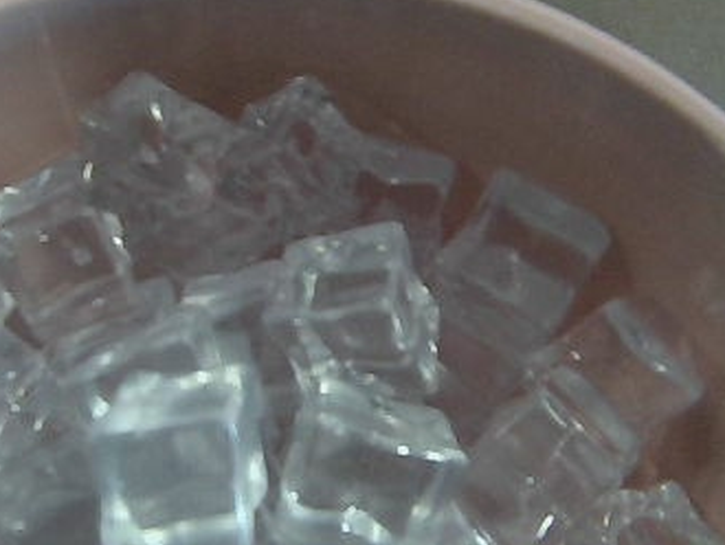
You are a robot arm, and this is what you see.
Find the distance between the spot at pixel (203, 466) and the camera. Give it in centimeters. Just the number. 15.3
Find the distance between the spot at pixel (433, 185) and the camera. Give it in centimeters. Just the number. 17.8
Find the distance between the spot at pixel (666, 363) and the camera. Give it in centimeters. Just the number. 18.1
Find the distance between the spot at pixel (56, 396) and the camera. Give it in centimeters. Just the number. 16.1
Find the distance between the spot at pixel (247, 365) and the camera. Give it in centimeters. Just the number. 16.7
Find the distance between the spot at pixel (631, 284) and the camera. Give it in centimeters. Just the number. 17.9
